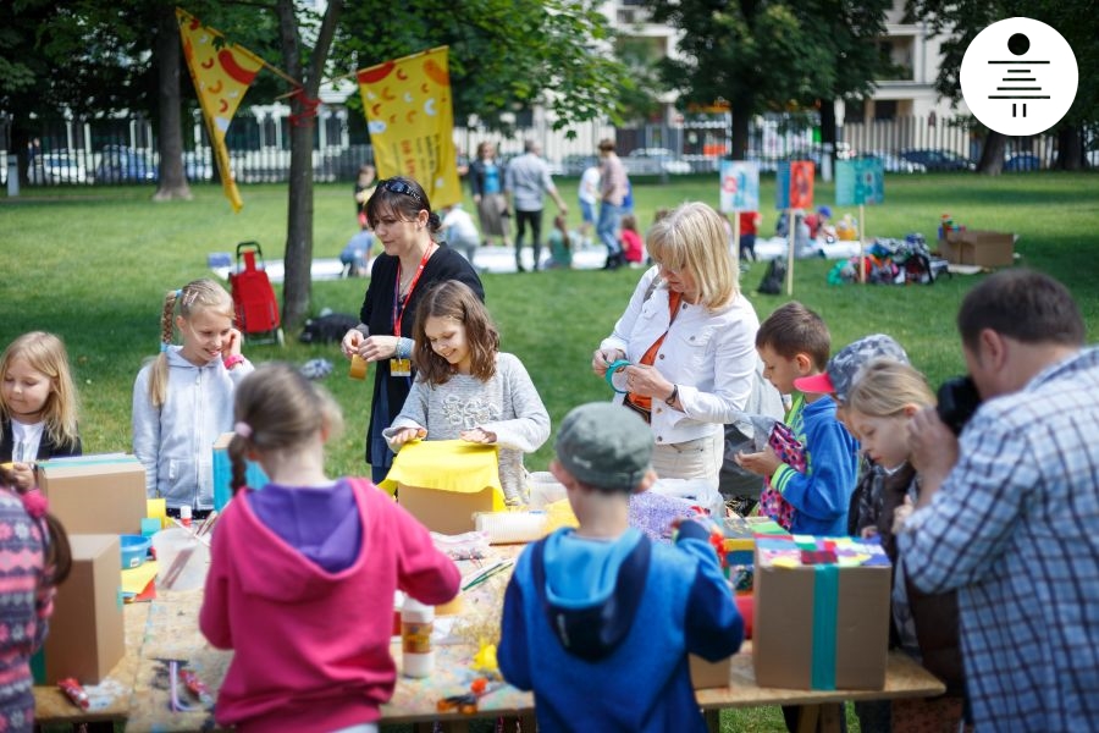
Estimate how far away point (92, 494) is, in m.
3.85
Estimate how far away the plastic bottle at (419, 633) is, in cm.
301.2
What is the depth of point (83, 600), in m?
3.03
